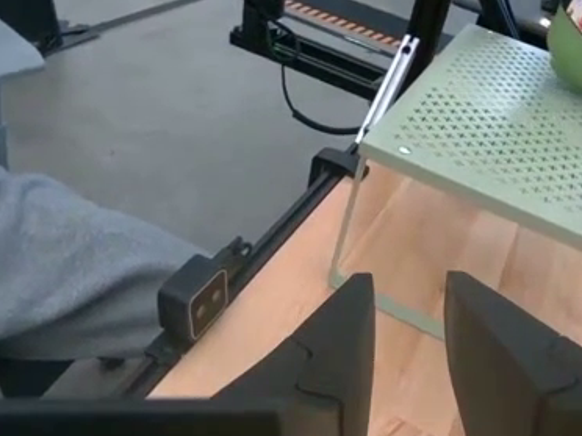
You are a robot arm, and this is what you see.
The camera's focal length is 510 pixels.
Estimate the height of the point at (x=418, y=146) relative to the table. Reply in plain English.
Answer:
Its height is 15cm.
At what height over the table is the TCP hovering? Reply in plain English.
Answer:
The tips are 27cm up.
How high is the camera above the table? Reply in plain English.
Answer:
The camera is at 35cm.
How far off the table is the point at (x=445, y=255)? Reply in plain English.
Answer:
It's 0cm up.
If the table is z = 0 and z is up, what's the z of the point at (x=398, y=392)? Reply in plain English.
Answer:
It's 0cm up.
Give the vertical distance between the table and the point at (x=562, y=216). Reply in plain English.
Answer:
Its height is 15cm.
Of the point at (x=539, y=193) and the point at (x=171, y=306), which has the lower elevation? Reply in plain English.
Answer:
The point at (x=171, y=306) is lower.
